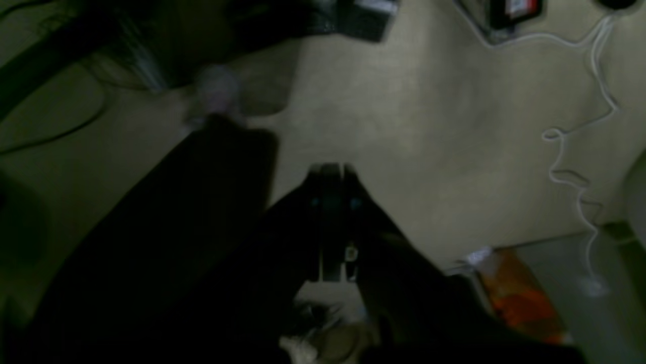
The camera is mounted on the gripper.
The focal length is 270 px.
1. Point column 330, row 213 closer than 16 cm to the lens? Return a boolean.
true
